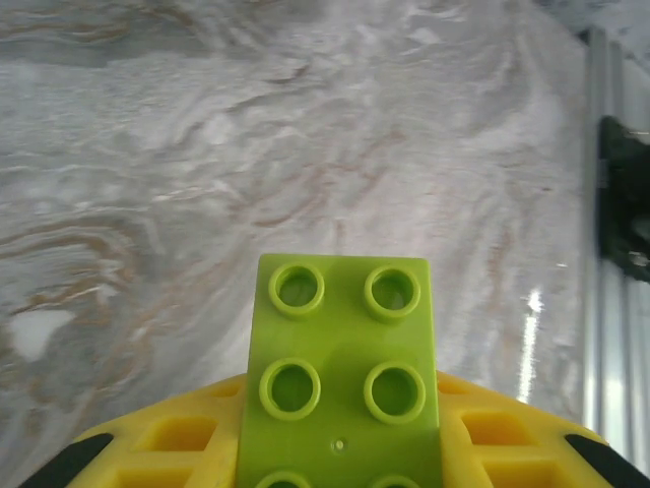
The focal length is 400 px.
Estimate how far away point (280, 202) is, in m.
0.23
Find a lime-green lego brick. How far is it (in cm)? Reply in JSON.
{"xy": [315, 431], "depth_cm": 6.2}
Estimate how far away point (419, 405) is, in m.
0.06
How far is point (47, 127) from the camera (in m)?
0.19
